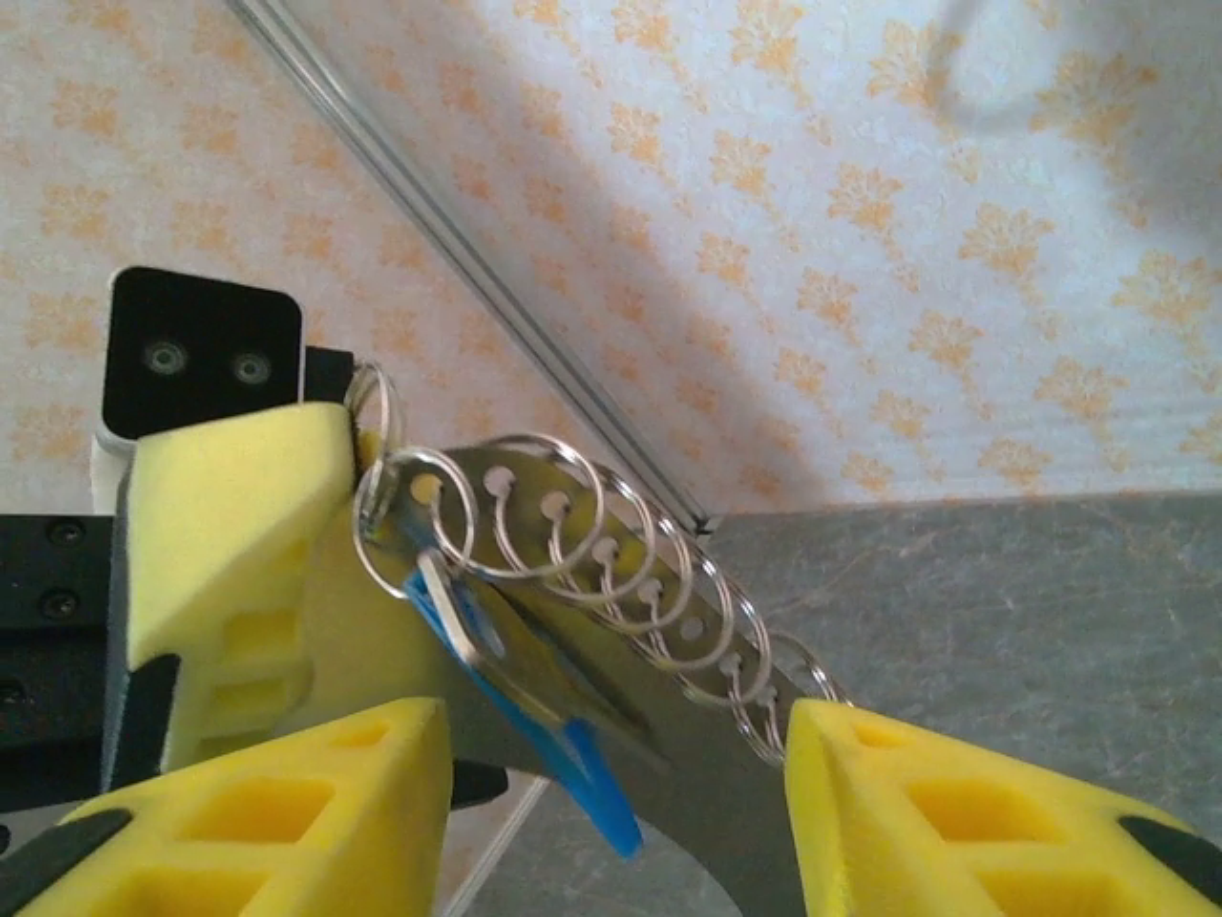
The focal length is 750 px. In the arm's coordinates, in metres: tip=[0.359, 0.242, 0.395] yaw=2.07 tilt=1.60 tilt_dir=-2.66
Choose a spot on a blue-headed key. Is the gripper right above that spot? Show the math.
Blue-headed key: pixel (545, 717)
Where the gripper would land: below the picture
Offset right in the picture ~ -0.013 m
Offset up in the picture ~ 0.010 m
Picture right, in the arm's axes = (cos(yaw), sin(yaw)) = (cos(2.07), sin(2.07)) = (-0.479, 0.878)
Picture up, in the arm's axes = (-sin(yaw), cos(yaw)) = (-0.878, -0.479)
Move = offset right * picture right + offset up * picture up = -0.013 * (-0.479, 0.878) + 0.010 * (-0.878, -0.479) = (-0.003, -0.016) m
Target = tip + move = (0.359, 0.242) + (-0.003, -0.016) = (0.356, 0.226) m
Length of the move = sqrt((-0.003)**2 + (-0.016)**2) = 0.016 m
Lined up (within 0.02 m)? 0.016 < 0.02, so yes
